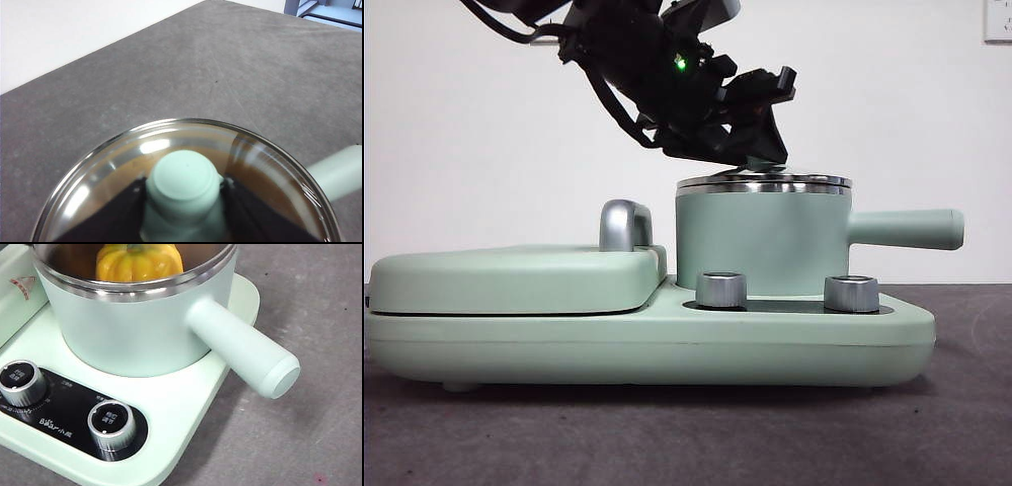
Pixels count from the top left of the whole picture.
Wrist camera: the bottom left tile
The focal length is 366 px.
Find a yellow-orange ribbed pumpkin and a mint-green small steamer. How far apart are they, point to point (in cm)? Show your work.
Yellow-orange ribbed pumpkin: pixel (138, 256), depth ≈ 30.9 cm
Mint-green small steamer: pixel (138, 327), depth ≈ 25.7 cm
Difference in the image plane ≈ 7.2 cm
Depth difference = 30.9 - 25.7 = 5.2 cm
Distance = √(difference in the image plane² + depth difference²) = √(7.2² + 5.2²) = 8.9 cm
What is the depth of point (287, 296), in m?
0.432
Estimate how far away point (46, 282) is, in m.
0.259
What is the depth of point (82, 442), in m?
0.272
